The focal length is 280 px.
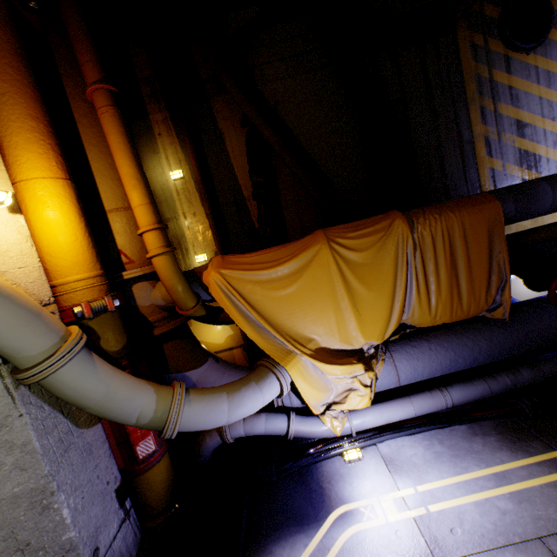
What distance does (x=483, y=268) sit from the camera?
3.53 meters

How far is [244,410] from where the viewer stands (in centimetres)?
270

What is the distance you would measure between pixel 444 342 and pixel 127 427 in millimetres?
3848

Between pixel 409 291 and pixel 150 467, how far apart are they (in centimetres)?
359

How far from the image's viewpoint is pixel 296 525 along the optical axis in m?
2.52

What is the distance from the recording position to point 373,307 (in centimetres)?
348

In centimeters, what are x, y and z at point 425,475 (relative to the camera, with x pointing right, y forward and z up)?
(140, 266, -188)

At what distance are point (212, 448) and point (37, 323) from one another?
2365mm

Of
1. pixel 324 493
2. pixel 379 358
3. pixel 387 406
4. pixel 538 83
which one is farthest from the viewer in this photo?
pixel 538 83

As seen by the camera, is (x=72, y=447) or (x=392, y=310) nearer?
(x=72, y=447)

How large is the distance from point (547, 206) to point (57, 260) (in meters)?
5.53

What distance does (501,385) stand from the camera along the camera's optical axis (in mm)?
3246

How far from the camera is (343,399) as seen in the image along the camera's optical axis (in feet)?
10.9

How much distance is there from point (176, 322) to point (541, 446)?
4.04m

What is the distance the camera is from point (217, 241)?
14.4ft

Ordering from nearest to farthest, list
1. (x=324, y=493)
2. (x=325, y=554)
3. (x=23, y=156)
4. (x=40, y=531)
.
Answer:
(x=40, y=531)
(x=325, y=554)
(x=23, y=156)
(x=324, y=493)

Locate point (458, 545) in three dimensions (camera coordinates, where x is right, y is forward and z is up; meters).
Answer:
(1.34, 2.07, -1.98)

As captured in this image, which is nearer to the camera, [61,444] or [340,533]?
[61,444]

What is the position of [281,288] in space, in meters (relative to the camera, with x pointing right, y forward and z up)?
(0.04, 3.36, -0.12)

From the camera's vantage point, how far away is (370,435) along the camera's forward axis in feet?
10.7

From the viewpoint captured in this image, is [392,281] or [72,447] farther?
[392,281]

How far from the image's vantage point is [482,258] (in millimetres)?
3508

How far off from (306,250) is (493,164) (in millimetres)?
3719
